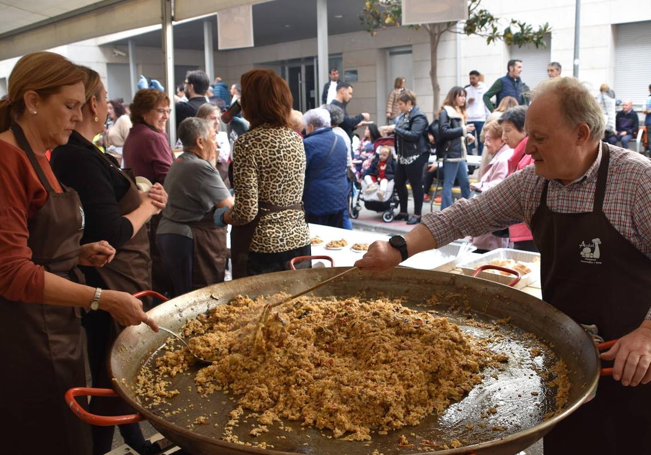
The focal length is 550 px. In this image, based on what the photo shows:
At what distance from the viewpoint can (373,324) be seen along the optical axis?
187 cm

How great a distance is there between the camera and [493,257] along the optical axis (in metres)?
3.53

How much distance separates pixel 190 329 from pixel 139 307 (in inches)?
10.1

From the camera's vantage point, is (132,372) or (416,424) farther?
(132,372)

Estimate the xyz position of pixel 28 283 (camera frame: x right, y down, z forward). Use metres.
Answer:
(-0.92, 0.18, 1.70)

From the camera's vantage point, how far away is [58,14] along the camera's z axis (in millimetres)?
6010

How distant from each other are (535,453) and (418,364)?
6.09 feet

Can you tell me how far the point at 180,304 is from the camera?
2.05 m

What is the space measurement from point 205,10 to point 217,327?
11.4 feet

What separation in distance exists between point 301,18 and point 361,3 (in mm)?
1835

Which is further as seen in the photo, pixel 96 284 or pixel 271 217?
pixel 271 217

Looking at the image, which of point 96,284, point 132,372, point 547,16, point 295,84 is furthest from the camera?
point 295,84

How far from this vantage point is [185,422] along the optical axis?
1439mm

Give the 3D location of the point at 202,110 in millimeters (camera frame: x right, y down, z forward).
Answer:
(-1167, -1105, 5195)

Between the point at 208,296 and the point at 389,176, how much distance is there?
708 centimetres

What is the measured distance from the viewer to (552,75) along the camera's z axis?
294 inches

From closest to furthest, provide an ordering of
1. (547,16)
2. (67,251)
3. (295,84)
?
(67,251) → (547,16) → (295,84)

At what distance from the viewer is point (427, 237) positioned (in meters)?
2.15

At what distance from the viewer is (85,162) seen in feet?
7.61

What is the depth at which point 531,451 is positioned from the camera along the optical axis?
3055mm

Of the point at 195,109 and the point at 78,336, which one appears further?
the point at 195,109

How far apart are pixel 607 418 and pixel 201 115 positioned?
4331 millimetres

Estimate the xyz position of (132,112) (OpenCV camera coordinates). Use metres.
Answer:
(-1.43, -0.85, 4.05)
